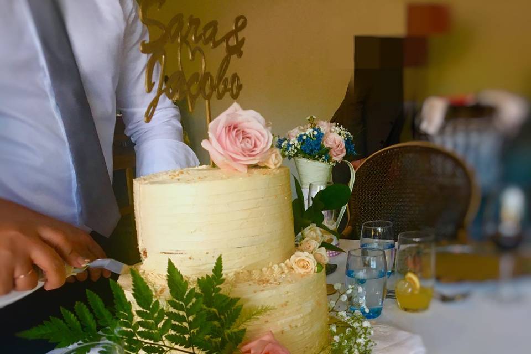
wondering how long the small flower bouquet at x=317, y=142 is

~15.4cm

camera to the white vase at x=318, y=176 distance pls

~120.4cm

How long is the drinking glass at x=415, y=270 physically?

~11.1cm

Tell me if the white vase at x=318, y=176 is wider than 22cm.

No

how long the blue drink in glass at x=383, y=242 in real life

~13.1cm

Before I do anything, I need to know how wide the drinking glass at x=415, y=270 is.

~5.6cm

